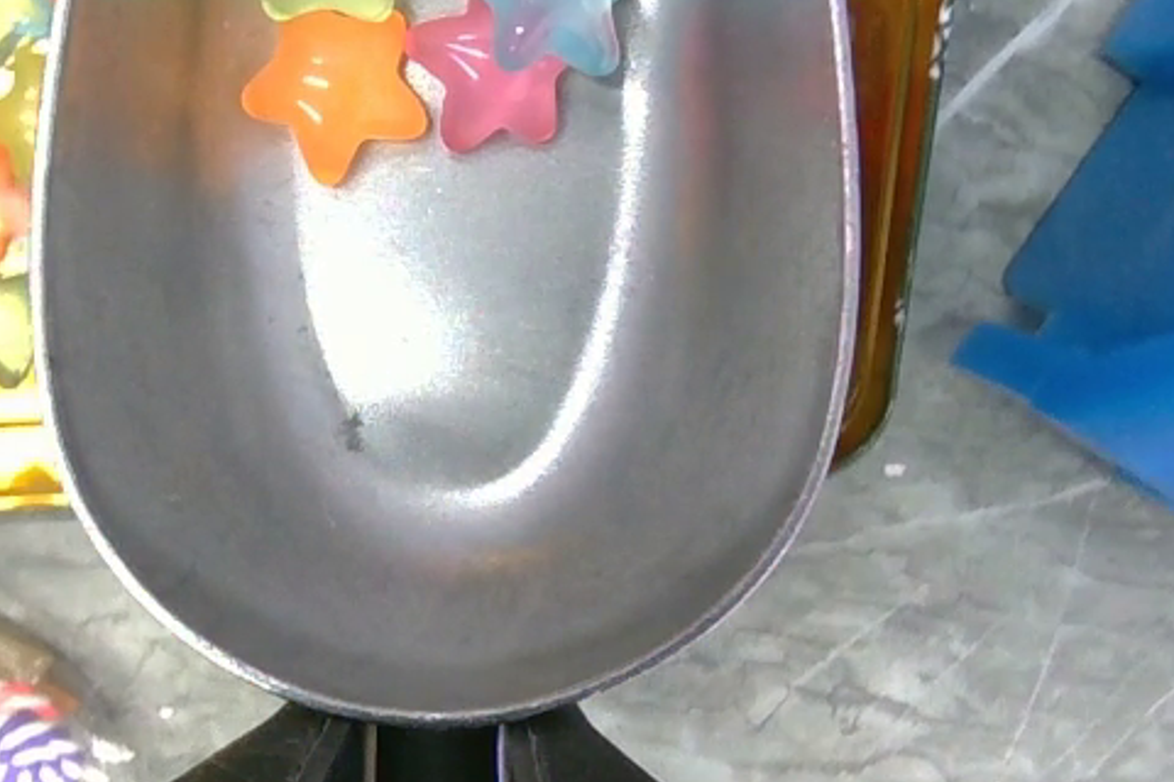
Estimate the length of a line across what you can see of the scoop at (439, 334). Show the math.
Actual span ≈ 8.1 cm
Edge pixels: (42, 334), (849, 334)
Apparent span = 849 - 42 = 807 px
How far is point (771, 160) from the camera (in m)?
0.116
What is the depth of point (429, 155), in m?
0.130
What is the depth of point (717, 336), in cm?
12.2
